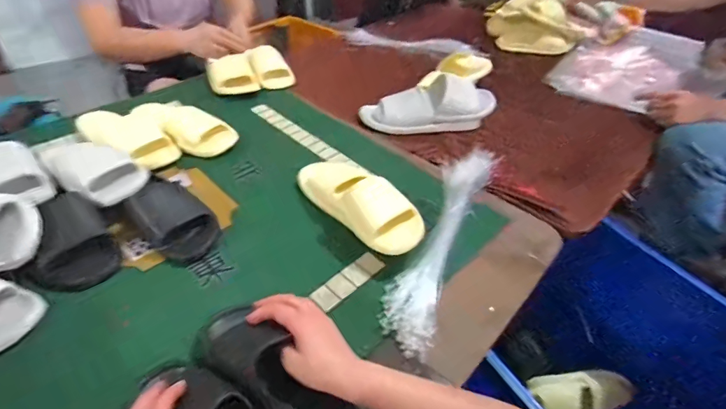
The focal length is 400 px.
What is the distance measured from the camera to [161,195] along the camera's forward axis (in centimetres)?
70.3

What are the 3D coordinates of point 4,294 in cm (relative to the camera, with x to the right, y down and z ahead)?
(-48.5, 12.2, 54.3)

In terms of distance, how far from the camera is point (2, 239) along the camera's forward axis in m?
0.55

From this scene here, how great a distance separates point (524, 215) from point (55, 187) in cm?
80.5

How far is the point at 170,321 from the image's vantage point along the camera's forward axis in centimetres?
56.4

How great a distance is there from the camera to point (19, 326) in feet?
1.72

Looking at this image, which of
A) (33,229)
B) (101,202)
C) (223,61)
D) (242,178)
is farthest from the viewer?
(223,61)

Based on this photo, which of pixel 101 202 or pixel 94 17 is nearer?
pixel 101 202

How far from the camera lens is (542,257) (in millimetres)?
658

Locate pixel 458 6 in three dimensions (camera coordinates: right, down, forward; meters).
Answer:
(0.370, -0.767, 1.559)

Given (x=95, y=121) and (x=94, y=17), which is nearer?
(x=95, y=121)

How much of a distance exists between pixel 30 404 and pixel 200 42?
0.90m

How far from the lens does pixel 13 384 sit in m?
0.47

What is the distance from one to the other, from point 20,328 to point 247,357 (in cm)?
31.8

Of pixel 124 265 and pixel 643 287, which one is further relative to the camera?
pixel 124 265

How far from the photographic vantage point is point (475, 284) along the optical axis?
593 mm

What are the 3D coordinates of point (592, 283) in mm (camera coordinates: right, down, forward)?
(324, 111, 567)

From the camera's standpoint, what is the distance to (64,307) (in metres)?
0.56

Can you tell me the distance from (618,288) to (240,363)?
0.49m

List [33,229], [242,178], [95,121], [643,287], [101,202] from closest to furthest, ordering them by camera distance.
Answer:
[643,287]
[33,229]
[101,202]
[242,178]
[95,121]

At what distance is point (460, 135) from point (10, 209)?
82.6 centimetres

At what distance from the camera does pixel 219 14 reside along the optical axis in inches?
52.55

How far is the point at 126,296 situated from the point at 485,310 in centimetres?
52.0
